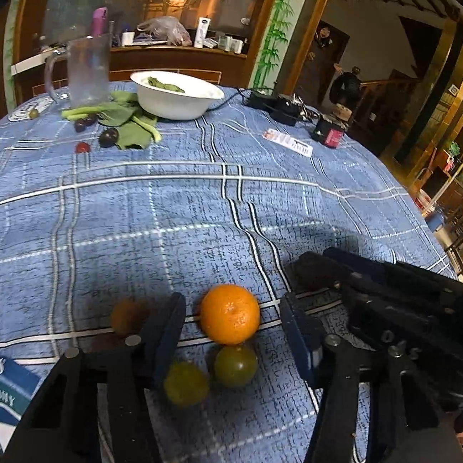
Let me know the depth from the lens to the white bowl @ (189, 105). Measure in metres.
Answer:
0.262
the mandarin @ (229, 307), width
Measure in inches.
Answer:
1.3
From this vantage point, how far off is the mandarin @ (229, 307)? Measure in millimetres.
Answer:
114
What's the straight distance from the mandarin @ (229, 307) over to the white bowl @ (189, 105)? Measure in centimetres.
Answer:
27.6
